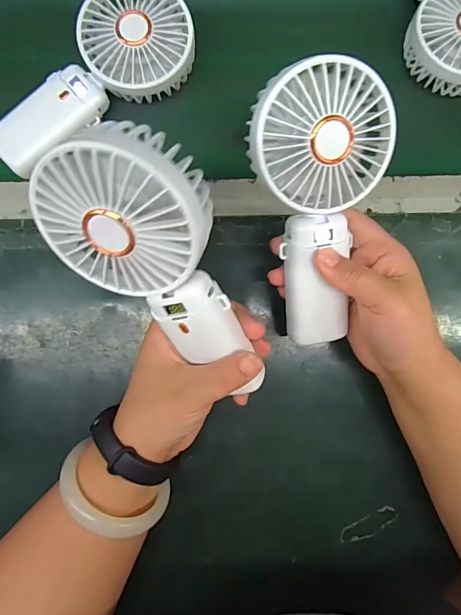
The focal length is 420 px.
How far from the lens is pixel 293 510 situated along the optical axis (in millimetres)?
352

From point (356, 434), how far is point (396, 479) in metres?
0.051

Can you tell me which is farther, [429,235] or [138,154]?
[429,235]

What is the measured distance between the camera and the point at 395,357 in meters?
0.273

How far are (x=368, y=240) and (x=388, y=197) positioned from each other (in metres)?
0.101

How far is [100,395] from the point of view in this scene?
339 mm

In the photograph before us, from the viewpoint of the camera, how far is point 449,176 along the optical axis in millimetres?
356

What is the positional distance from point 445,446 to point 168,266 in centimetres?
22.7

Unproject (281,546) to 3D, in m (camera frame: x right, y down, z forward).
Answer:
(0.041, 0.188, 0.347)

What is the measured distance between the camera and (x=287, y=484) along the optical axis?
1.156 feet

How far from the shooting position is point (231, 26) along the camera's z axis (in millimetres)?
365

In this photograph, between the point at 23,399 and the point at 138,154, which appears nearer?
the point at 138,154

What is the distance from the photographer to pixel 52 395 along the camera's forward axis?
0.340m

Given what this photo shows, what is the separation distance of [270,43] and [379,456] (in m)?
0.381

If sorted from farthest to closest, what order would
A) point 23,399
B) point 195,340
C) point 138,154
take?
point 23,399 → point 195,340 → point 138,154

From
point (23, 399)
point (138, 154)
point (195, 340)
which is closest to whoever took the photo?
point (138, 154)

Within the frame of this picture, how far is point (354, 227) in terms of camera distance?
0.921ft

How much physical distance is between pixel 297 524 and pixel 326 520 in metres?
0.025

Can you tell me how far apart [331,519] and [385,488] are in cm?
5.2

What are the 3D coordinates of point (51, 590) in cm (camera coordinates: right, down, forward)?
(-10.9, 17.2, 27.4)

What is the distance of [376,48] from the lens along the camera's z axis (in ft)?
1.183

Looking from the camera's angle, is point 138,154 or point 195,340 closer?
point 138,154

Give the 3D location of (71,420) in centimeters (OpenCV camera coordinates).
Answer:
(-12.4, 8.7, 34.0)
